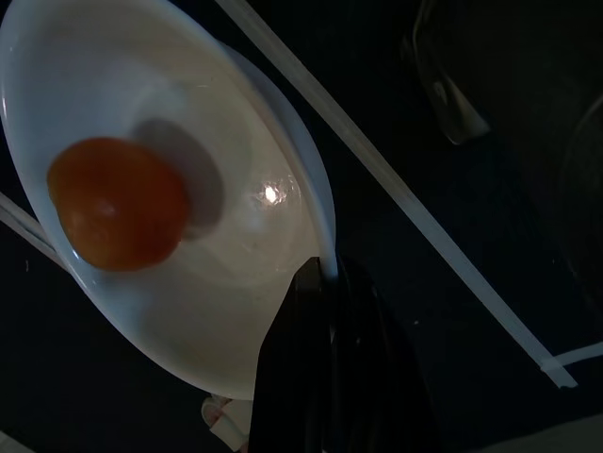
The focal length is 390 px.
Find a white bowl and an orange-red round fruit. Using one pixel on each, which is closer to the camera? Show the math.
White bowl: pixel (236, 312), depth ≈ 16.3 cm
Orange-red round fruit: pixel (118, 200), depth ≈ 13.5 cm
Depths: 13.5 < 16.3
Answer: orange-red round fruit
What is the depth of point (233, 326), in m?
0.161
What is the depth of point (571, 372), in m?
0.395
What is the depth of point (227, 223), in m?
0.161
